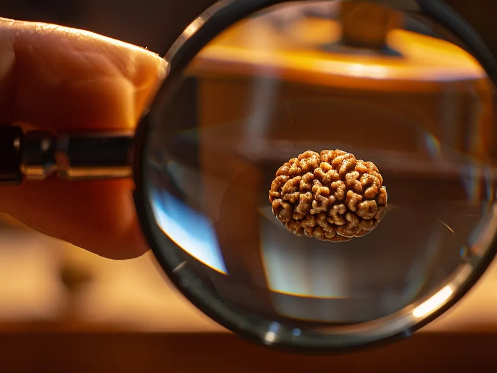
1. The brown bead — depth?
About 12.0 centimetres.
2. How wide is the brown bead from the gripper's point of view?
About 1.7 centimetres.
3. How much distance separates the camera from the magnifier handle?
About 11.7 centimetres.
